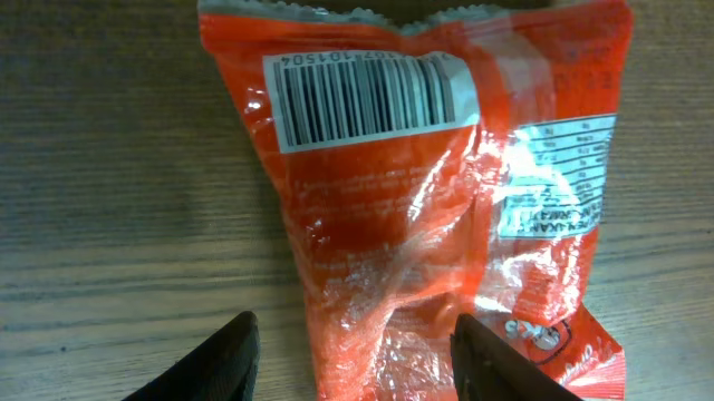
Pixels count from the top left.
The lateral correction needed for the red-orange crinkly plastic snack packet seen at (x=430, y=126) is to the right.
To center the white barcode label seen at (x=353, y=96) on the tool axis, the gripper moves 0.0 cm to the right and 5.9 cm up.
To be level with the red-orange crinkly plastic snack packet seen at (x=430, y=126), the gripper must still advance 0.6 cm.
